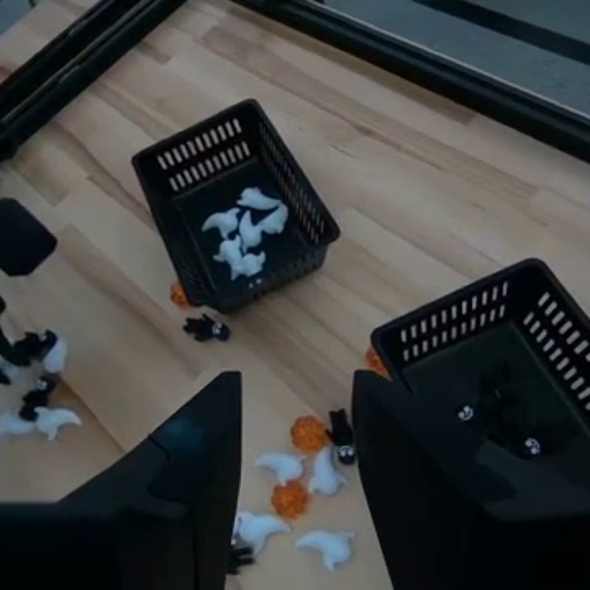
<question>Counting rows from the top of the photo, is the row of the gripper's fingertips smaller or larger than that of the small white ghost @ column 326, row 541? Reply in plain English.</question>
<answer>The row number is smaller for the gripper's fingertips.</answer>
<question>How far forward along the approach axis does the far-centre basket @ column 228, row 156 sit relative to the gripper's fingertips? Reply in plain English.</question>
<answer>Around 381 millimetres to go.</answer>
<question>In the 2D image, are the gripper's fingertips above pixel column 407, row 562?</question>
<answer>Yes.</answer>
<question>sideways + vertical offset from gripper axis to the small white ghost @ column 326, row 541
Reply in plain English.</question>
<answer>It's 38 millimetres to the right and 194 millimetres down in the gripper's frame.</answer>
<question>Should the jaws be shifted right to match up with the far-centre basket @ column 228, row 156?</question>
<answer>No</answer>
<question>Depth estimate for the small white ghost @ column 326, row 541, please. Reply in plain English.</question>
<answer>320 millimetres, roughly.</answer>
